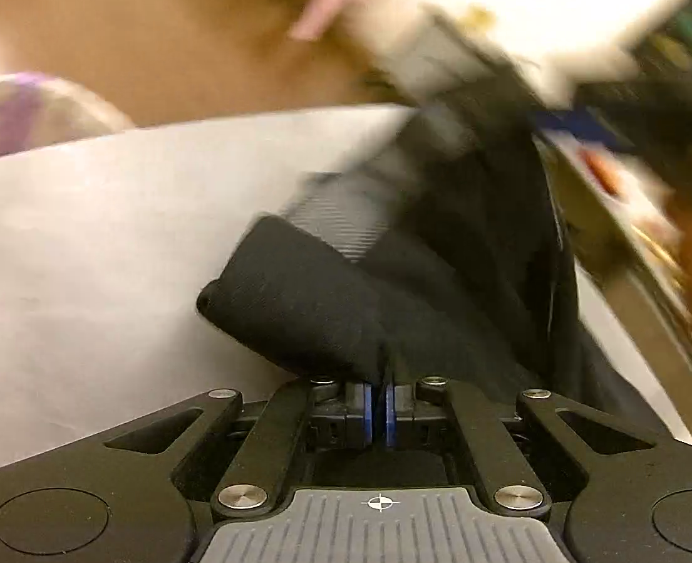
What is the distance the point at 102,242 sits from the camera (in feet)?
0.569

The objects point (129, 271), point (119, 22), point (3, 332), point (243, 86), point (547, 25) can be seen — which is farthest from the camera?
point (547, 25)

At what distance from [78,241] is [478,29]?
194.9cm

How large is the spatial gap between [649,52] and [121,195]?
182.4 centimetres

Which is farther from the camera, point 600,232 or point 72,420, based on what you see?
point 600,232

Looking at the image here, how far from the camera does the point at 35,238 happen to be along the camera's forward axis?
0.157 m

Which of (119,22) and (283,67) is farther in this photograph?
(283,67)

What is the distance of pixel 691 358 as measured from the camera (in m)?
1.371

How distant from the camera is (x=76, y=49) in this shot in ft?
2.933

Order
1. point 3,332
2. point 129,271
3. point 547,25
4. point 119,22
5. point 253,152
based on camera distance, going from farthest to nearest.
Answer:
point 547,25 > point 119,22 > point 253,152 > point 129,271 > point 3,332

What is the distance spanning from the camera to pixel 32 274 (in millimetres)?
151

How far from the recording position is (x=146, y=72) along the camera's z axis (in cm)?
102.0

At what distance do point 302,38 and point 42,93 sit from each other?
1558 mm

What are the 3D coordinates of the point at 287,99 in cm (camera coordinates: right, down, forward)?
(-18.8, -56.0, 138.1)

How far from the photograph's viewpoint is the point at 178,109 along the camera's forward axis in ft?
3.383

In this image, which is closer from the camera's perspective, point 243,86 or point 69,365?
point 69,365

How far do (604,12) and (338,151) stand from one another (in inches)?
69.06

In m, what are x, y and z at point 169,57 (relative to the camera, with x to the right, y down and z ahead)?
(-0.488, -0.591, 1.106)

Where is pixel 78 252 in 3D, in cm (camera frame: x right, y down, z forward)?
(-10.7, -1.0, 16.6)

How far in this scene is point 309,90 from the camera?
1.499 metres

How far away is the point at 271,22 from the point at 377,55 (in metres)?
0.541

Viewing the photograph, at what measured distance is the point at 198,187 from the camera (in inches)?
8.80

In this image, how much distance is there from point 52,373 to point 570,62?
1.943 meters
